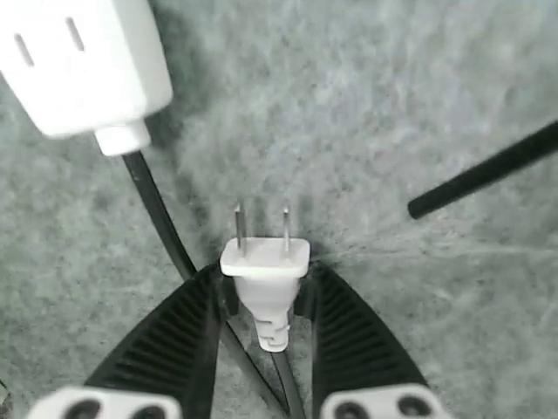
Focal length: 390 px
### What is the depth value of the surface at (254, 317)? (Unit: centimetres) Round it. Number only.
12

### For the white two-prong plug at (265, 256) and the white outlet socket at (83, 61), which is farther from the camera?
white two-prong plug

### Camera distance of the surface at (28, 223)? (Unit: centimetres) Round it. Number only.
12

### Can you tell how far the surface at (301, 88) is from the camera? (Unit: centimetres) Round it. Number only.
9

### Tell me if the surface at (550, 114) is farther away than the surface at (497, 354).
no

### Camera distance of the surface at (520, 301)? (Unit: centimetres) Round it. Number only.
11

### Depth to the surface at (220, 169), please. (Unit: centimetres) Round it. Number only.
11

